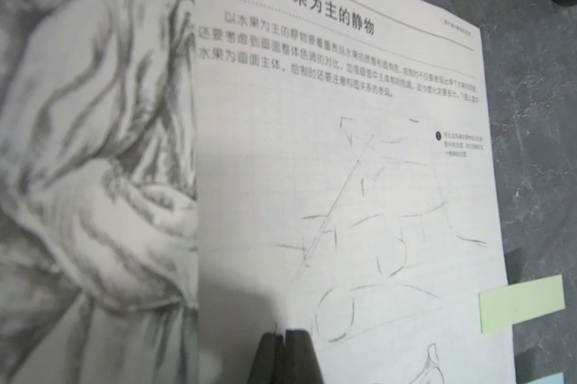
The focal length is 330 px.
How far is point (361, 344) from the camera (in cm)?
11.8
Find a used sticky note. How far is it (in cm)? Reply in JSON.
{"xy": [514, 303], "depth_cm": 19.8}
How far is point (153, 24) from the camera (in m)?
0.072
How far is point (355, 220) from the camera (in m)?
0.121
